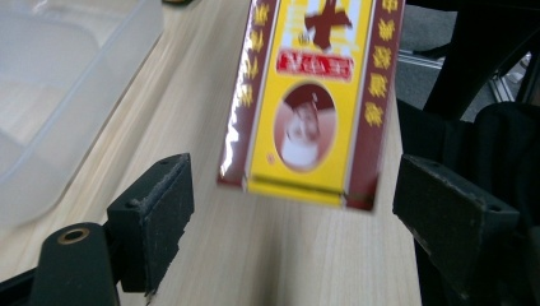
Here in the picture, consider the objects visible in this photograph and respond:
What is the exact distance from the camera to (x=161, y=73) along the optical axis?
24.1 cm

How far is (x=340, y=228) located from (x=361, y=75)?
11.1 centimetres

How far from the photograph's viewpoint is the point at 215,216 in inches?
6.95

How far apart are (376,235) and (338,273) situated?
0.037 m

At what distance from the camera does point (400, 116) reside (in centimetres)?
34.1

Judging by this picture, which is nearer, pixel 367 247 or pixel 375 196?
pixel 375 196

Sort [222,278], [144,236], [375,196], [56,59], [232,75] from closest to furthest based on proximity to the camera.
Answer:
[144,236] → [375,196] → [222,278] → [56,59] → [232,75]

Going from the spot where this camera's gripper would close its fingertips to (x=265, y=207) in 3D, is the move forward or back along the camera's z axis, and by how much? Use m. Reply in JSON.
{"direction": "forward", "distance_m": 0.070}

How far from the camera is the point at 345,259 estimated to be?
0.169 m

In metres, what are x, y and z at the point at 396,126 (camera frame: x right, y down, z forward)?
(0.108, -0.022, 0.232)

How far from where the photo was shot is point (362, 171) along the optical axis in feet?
0.331

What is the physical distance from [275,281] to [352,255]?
50 millimetres

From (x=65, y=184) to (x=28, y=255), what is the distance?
4.2 cm

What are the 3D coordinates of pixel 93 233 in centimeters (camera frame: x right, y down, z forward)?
(-3.9, 1.8, 6.2)

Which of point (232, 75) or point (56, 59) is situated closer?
point (56, 59)

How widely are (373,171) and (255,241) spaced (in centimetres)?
9.7

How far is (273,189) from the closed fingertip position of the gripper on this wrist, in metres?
0.015

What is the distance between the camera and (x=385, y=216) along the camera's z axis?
0.187 meters

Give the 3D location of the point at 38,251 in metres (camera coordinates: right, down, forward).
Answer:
(-0.131, 0.057, 0.156)

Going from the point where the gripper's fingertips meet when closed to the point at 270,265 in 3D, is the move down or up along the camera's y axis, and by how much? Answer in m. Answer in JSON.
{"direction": "down", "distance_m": 0.061}

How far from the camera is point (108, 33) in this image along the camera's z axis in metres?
0.263

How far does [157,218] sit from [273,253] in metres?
0.112

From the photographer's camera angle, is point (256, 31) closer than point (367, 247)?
Yes

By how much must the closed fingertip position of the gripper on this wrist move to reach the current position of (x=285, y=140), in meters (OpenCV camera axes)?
(-0.004, -0.011, -0.009)

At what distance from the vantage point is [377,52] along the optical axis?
0.102 m

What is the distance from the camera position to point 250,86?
105 mm

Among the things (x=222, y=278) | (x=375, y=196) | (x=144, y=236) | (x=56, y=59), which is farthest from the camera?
(x=56, y=59)
